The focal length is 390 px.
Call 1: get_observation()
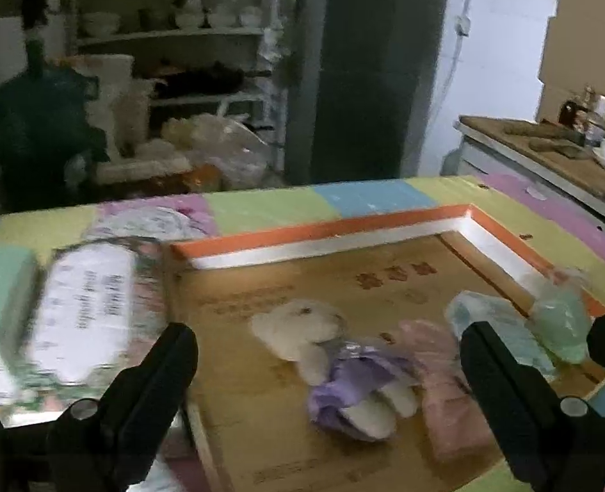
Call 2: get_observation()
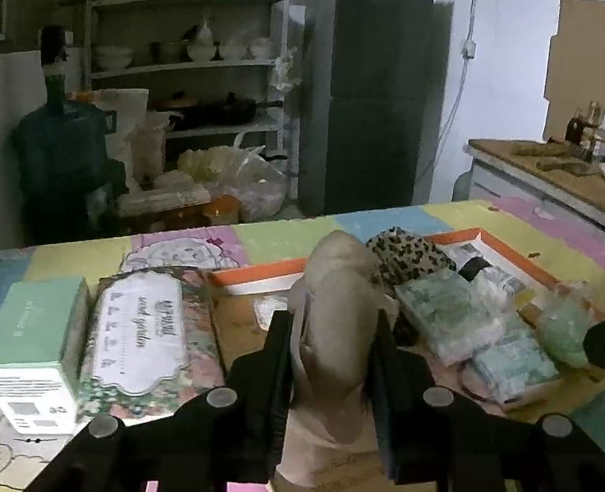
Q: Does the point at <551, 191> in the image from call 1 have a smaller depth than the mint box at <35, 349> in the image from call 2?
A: no
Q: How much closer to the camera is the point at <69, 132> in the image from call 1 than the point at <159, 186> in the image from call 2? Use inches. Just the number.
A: 18.0
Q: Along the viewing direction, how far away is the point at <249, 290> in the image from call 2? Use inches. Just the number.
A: 13.2
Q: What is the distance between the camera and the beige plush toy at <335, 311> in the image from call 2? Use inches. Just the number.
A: 3.9
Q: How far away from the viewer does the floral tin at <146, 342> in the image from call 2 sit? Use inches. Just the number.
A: 8.2
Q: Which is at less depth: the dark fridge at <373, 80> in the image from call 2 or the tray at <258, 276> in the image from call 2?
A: tray
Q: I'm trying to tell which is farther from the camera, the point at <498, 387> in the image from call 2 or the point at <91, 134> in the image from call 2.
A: point at <91, 134> in the image from call 2
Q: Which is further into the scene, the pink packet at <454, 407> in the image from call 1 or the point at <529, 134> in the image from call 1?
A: point at <529, 134> in the image from call 1
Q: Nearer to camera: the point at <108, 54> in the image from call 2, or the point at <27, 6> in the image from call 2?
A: point at <27, 6> in the image from call 2
